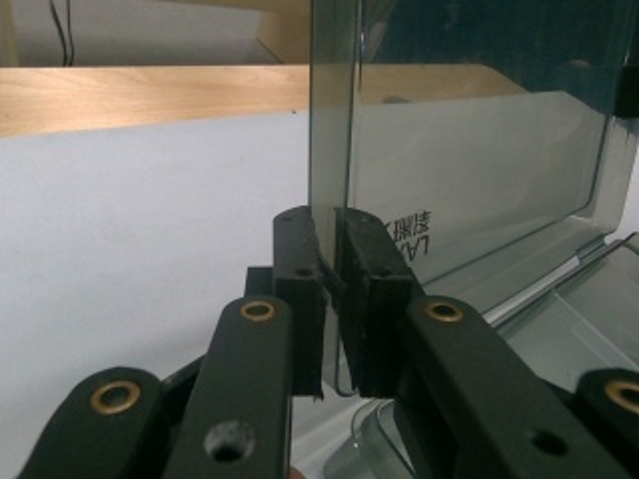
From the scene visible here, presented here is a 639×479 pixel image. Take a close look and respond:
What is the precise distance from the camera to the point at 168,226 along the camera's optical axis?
18.0 cm

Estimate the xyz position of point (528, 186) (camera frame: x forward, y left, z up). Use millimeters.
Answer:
(207, -95, 24)

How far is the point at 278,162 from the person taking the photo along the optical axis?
24.0 centimetres

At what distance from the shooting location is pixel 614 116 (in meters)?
0.229

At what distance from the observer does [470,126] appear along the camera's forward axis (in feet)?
0.582

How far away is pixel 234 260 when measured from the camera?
179 millimetres

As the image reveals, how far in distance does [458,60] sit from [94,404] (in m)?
0.163

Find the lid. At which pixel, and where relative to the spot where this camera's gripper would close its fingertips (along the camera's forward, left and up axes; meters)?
(474, 120), offset (0.066, -0.061, 0.049)

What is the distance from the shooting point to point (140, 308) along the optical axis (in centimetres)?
14.9

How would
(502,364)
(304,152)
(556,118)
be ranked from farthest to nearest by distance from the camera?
(304,152) → (556,118) → (502,364)

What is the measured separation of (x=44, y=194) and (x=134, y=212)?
0.119ft

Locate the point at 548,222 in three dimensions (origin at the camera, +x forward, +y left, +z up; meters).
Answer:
(0.222, -0.111, 0.008)

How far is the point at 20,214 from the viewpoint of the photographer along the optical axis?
0.518 ft

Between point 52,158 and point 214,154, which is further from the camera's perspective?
point 214,154

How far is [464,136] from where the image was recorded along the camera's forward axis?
17.7 cm

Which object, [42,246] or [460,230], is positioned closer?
[42,246]

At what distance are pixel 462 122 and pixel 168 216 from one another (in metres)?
0.127

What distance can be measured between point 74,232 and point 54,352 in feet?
0.171
